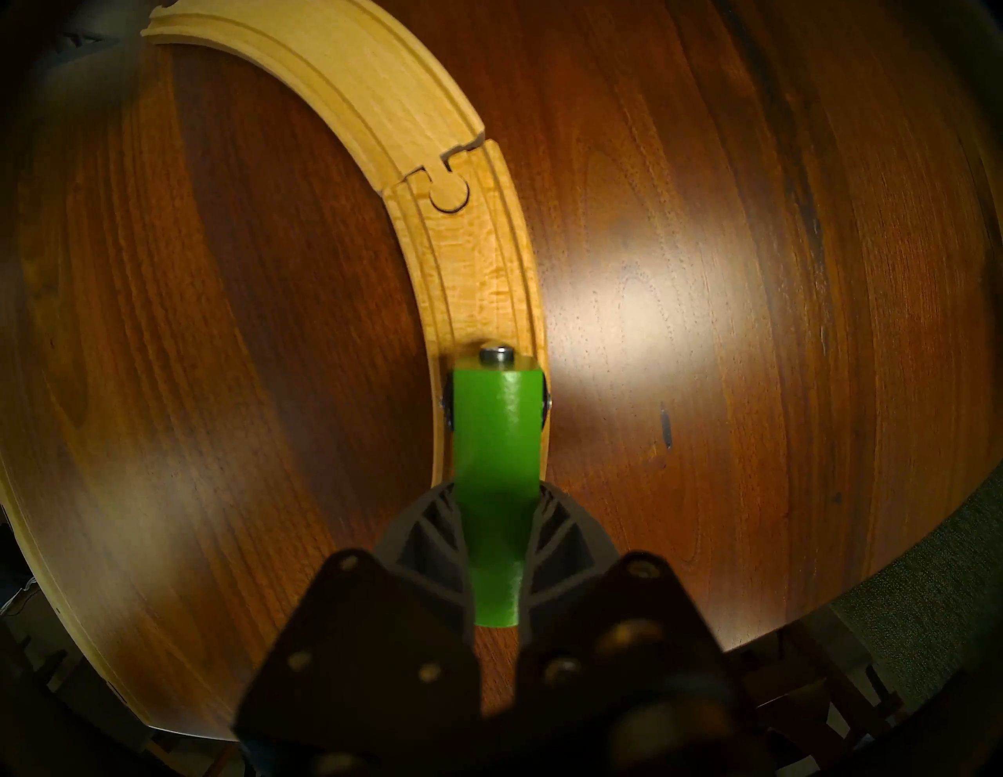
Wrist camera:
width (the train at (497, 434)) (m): 0.023
